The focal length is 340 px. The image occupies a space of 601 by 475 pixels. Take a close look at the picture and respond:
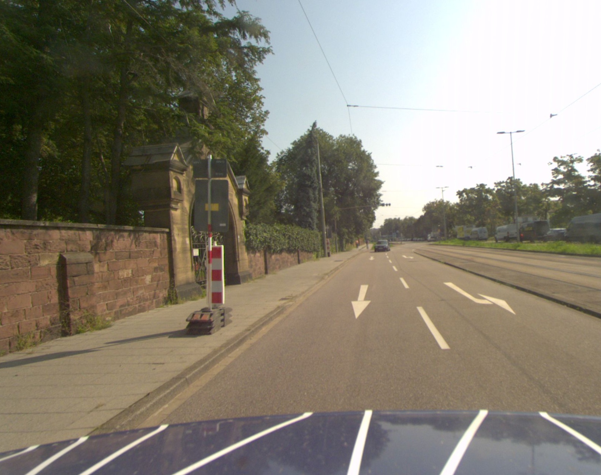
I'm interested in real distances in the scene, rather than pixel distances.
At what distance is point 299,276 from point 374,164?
3820 centimetres

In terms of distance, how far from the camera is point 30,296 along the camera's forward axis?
6236 millimetres

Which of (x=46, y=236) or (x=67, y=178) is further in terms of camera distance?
(x=67, y=178)

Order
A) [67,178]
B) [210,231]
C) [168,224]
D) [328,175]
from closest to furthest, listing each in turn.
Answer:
[168,224], [210,231], [67,178], [328,175]

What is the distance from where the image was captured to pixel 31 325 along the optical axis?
6226 millimetres

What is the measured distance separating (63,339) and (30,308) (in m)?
0.74

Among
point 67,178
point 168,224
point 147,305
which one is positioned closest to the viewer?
point 147,305

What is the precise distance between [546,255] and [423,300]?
1557cm

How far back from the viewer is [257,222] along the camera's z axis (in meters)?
17.1

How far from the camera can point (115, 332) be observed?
743 centimetres

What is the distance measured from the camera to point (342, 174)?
45.3m

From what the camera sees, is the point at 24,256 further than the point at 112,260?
No

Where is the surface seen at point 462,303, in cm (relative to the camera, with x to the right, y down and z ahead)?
(420, 171, 810)

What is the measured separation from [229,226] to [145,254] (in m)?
4.85

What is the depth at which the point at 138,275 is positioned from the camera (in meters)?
8.56

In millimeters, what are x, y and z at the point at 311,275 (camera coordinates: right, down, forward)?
(686, 1753, 15848)

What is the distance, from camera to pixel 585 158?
29.9 meters

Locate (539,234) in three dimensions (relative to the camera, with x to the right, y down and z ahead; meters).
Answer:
(28.27, -0.41, 35.29)

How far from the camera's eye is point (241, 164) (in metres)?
15.1

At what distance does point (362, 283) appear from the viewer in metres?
12.7

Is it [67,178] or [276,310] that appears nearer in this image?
[276,310]

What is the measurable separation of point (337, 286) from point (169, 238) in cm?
561

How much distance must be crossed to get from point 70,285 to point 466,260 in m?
20.8
